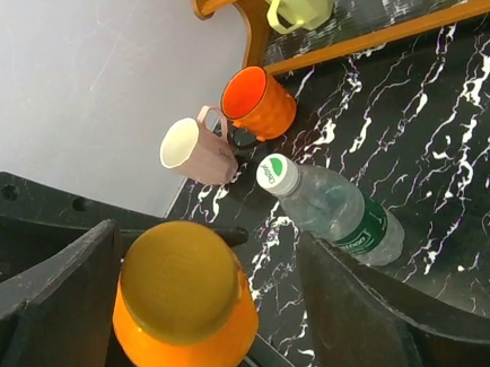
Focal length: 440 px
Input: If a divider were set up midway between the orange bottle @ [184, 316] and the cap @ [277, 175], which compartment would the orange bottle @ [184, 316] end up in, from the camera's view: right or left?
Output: Left.
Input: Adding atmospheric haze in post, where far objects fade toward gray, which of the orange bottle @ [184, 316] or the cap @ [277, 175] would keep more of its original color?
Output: The orange bottle.
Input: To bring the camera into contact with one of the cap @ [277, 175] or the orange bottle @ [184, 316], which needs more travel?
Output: The cap.
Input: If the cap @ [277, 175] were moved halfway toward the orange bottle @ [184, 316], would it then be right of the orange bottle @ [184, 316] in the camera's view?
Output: Yes.
